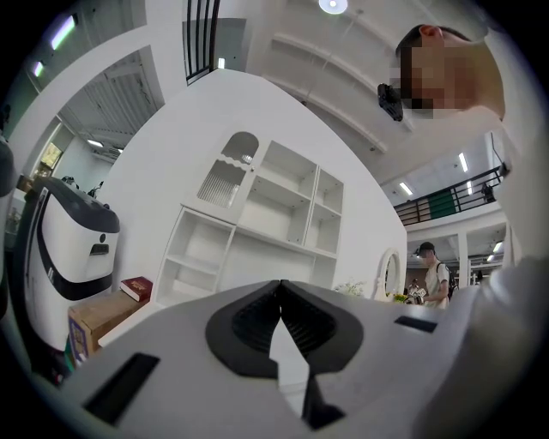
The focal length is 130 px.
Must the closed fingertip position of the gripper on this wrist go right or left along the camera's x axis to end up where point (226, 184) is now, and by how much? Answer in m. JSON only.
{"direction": "left", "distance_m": 0.270}

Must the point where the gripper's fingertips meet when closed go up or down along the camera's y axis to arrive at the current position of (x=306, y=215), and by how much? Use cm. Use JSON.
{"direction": "up", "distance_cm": 6.9}

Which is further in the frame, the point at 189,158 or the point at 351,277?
the point at 351,277

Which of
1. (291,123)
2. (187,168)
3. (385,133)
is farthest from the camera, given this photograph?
(385,133)

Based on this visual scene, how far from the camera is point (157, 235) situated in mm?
711

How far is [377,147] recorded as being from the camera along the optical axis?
4.11m

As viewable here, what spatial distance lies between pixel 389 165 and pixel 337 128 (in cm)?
273.5

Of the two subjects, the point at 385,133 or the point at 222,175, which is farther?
the point at 385,133

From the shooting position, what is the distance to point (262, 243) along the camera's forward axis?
0.94 metres

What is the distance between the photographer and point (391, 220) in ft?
5.20

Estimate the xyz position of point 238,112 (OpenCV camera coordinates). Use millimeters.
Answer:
(-413, -1124, 1124)

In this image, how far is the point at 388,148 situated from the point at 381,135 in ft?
2.55

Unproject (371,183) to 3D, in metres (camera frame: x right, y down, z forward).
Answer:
(1.357, -0.489, 1.579)

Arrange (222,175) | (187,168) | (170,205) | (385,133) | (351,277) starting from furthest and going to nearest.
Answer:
(385,133) > (351,277) > (187,168) > (170,205) > (222,175)

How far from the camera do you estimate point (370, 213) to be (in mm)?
1385

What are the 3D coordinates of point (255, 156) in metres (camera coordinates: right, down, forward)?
(-0.130, -0.371, 0.729)

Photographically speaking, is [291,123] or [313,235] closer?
[313,235]

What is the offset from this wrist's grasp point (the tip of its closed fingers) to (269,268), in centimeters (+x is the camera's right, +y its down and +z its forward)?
(-6.0, 32.2, 80.5)

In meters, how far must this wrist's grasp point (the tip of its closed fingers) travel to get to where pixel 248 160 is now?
0.74

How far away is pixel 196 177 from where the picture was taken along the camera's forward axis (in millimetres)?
589

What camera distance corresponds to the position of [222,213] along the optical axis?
0.60m

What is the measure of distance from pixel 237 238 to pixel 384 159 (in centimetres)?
668.0

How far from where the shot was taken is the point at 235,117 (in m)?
1.10

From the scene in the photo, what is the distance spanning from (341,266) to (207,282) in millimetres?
1105

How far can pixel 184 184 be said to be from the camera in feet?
2.74

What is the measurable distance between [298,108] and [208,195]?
176.6 centimetres

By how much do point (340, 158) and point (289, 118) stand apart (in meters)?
0.78
